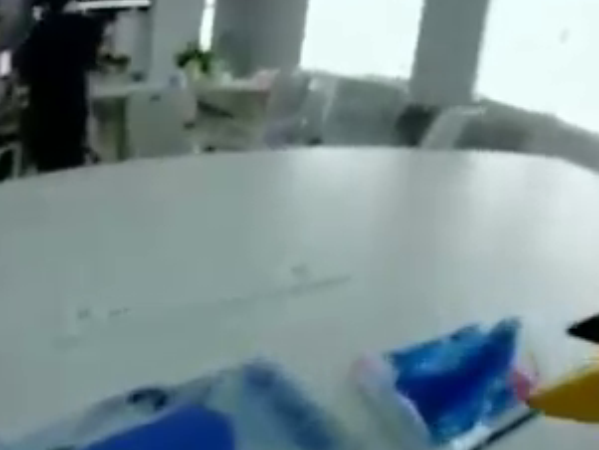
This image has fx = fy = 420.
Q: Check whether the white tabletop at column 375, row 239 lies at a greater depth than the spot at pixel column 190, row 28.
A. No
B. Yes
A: A. No
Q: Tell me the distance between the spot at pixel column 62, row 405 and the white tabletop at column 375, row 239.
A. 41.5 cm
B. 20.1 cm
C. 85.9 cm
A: A. 41.5 cm
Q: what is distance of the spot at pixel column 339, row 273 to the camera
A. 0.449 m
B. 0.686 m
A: A. 0.449 m
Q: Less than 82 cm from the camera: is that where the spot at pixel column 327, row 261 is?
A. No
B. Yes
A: B. Yes
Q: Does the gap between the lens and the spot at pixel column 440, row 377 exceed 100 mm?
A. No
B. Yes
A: B. Yes
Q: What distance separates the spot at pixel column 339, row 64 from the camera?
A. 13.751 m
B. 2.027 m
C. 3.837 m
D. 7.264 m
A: C. 3.837 m
